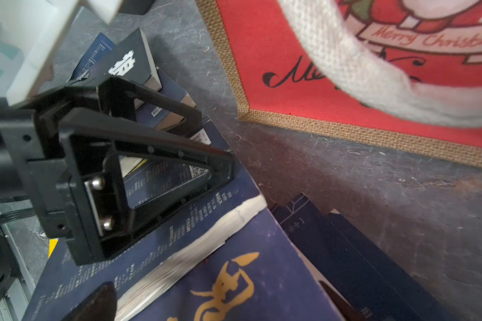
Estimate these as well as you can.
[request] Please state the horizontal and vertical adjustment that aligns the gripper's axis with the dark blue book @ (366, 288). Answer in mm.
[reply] Move 88 mm right and 22 mm down.
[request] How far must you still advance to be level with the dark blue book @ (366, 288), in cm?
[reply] About 2.3 cm along the axis.
